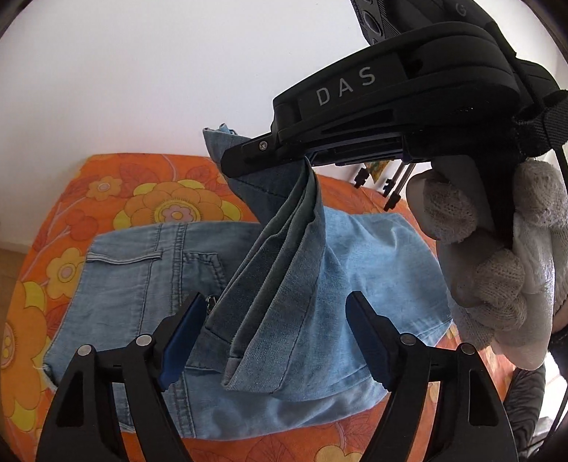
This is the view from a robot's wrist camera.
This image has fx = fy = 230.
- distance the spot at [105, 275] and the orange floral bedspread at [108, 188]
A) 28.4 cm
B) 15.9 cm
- B
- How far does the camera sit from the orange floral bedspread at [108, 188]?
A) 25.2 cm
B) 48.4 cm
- A
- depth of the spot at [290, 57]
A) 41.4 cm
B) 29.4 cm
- B
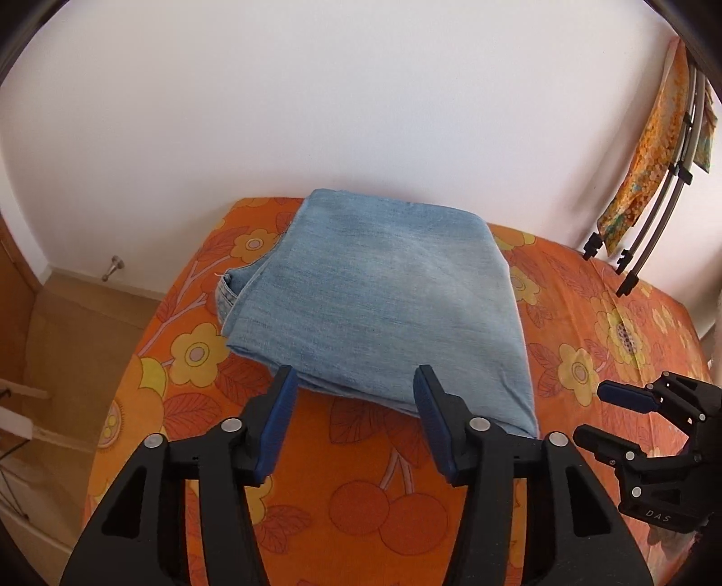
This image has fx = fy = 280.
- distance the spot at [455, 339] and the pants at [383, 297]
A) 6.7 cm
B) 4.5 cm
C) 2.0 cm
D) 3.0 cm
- A
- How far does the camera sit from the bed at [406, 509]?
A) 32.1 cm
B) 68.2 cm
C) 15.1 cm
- C
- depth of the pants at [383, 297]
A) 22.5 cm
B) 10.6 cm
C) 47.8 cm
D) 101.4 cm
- A
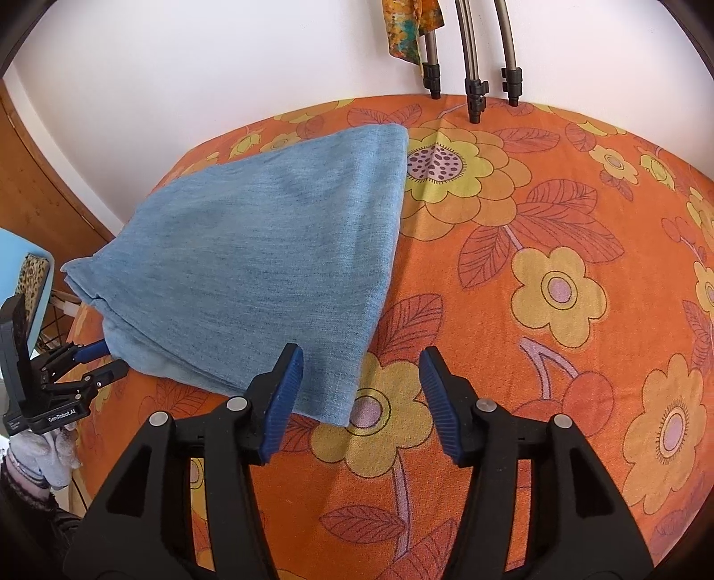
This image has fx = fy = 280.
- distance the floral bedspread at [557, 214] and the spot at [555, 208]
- 0.7 cm
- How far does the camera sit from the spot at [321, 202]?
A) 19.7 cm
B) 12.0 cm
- A
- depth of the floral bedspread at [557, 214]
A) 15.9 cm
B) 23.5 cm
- A
